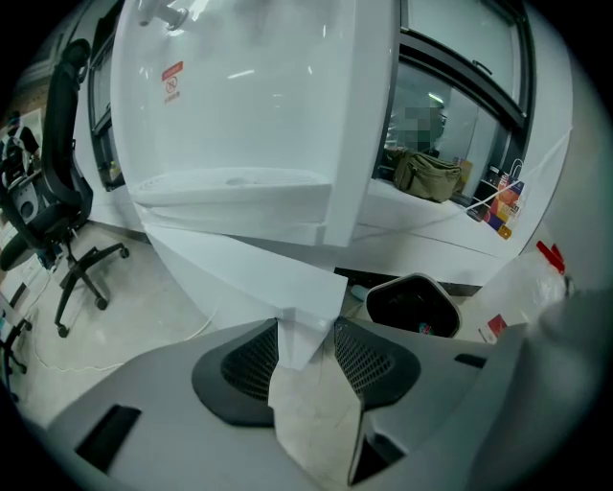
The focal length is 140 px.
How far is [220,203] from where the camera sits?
8.8cm

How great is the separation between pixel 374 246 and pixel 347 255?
9.9 centimetres

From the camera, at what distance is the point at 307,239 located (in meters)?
0.129

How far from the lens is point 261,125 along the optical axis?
0.096 meters

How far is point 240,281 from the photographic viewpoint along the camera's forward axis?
10.0 centimetres

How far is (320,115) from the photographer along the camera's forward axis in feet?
0.280

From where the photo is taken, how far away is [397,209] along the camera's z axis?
38.9cm

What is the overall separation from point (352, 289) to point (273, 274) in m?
0.533

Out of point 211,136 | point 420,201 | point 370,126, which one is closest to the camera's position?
point 370,126

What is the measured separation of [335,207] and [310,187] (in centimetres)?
2.7

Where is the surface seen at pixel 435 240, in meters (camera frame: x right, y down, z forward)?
(0.460, -0.023, 0.414)

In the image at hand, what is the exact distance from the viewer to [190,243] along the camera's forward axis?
11.8cm

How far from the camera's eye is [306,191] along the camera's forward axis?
9.6cm

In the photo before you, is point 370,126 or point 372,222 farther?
point 372,222

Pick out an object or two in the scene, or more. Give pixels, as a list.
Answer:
- office chair [57, 193]

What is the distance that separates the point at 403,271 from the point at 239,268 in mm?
600

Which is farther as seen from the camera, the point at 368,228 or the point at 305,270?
the point at 368,228

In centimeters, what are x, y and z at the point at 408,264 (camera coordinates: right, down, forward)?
(39.2, 6.8, 48.5)
